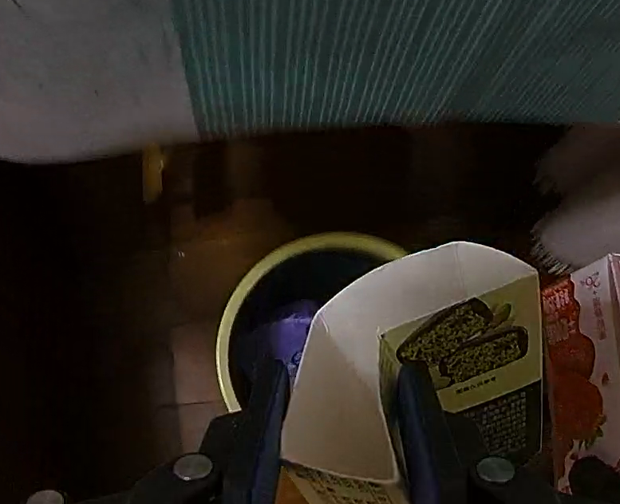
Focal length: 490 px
Is the opened green carton @ (450, 352) or is the surface at (337, 174) the farther one from the camera?
[A] the opened green carton @ (450, 352) [B] the surface at (337, 174)
Answer: B
Is the surface at (106, 120) or is the surface at (520, 364) the farther one from the camera?
[A] the surface at (520, 364) [B] the surface at (106, 120)
Answer: B
Is the surface at (598, 289) or is the surface at (171, 357) the farther one from the camera?
[A] the surface at (171, 357) [B] the surface at (598, 289)
Answer: A
Is the surface at (328, 177) or is the surface at (433, 501) the farther one from the camera?
[A] the surface at (433, 501) [B] the surface at (328, 177)
Answer: B
